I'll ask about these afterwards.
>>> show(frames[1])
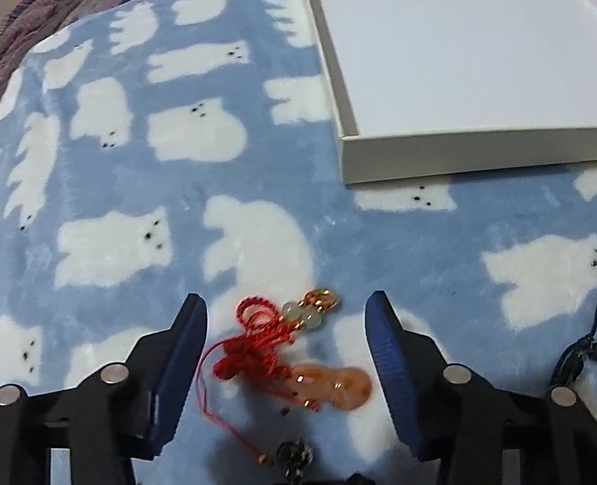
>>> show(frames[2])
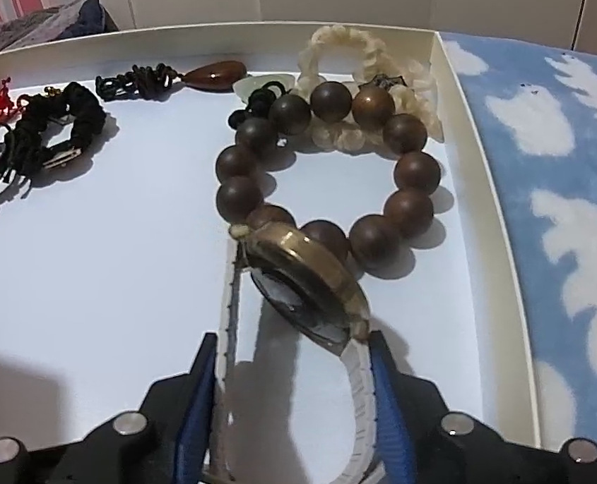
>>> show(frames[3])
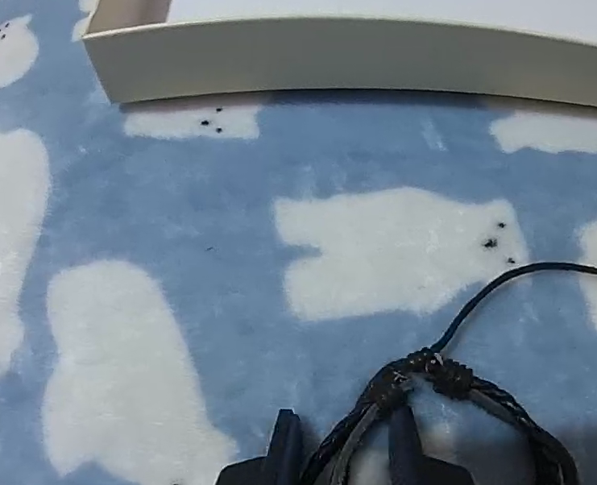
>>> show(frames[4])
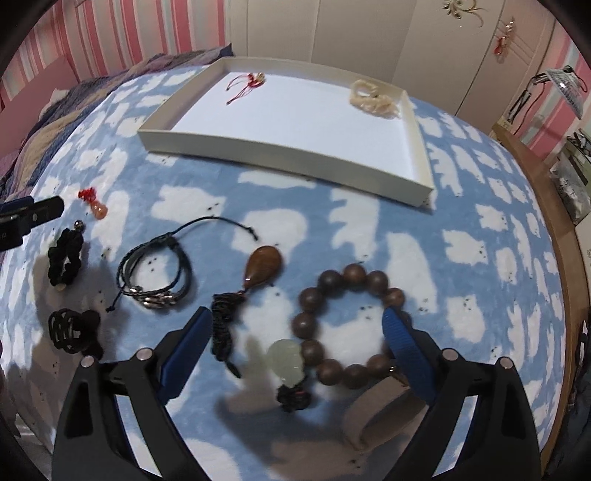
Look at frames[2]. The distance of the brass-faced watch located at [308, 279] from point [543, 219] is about 12.3cm.
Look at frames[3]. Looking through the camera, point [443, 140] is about 16.3cm away.
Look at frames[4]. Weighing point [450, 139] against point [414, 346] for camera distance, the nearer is point [414, 346].
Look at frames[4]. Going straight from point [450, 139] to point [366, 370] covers 38.0cm.
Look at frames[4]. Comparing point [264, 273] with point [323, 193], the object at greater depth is point [323, 193].
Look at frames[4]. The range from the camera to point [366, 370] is 13.6cm.
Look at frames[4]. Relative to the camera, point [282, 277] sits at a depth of 17.3cm.
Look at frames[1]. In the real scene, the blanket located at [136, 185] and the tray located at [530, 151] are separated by 21.0cm, point to point.
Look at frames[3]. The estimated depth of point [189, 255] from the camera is 14.5cm.
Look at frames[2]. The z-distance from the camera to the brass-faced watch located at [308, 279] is 11.5cm.
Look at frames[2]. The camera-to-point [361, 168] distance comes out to 19.3cm.
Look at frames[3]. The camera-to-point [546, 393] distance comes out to 12.3cm.
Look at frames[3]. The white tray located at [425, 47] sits 15.1cm from the camera.
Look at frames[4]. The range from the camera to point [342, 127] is 26.3cm.
